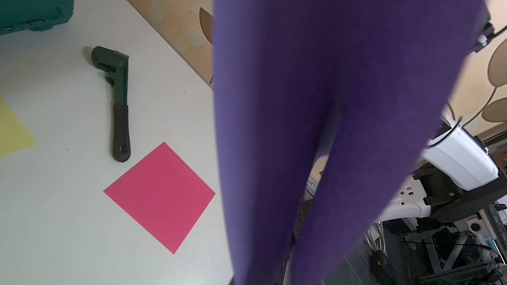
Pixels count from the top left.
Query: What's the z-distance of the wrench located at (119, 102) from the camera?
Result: Estimated at 45.5cm.
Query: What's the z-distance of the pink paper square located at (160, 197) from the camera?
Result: Estimated at 44.0cm.
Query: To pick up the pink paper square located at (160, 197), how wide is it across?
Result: 14.5cm wide.
